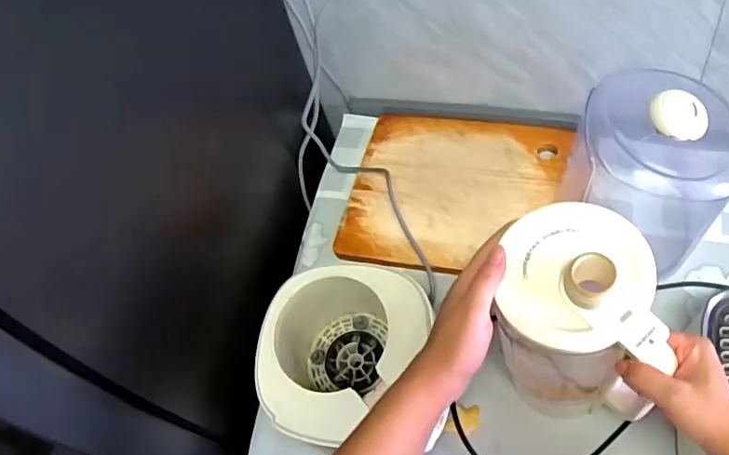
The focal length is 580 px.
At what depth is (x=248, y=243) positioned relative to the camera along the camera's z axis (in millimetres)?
832

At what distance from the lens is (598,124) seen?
23.12 inches

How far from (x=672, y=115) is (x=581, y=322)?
0.896 feet

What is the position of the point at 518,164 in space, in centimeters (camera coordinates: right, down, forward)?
(22.1, -9.2, 80.8)

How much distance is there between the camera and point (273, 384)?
0.58 meters

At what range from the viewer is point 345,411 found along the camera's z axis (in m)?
0.55

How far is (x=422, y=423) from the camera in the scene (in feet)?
1.34

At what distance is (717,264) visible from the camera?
669mm

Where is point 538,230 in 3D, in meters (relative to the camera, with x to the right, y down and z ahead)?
(0.144, 0.002, 0.461)

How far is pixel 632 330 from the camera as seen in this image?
39.3 cm

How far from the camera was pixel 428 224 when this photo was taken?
2.639 ft

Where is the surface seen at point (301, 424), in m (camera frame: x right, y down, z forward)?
(-0.072, 0.190, 0.549)

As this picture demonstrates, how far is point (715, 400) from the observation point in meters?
0.35
